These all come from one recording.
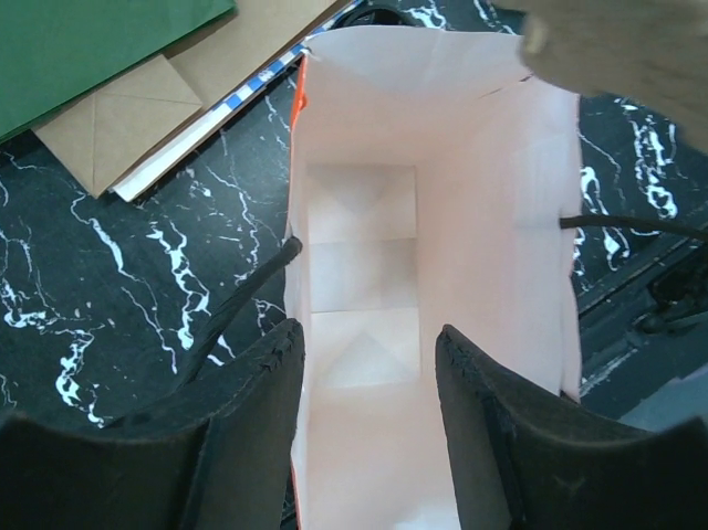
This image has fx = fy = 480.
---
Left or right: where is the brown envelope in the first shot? left
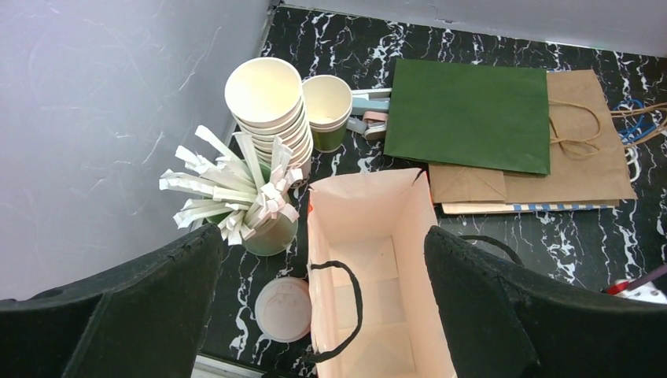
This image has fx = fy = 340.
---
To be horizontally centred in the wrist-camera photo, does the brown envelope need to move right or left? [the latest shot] left
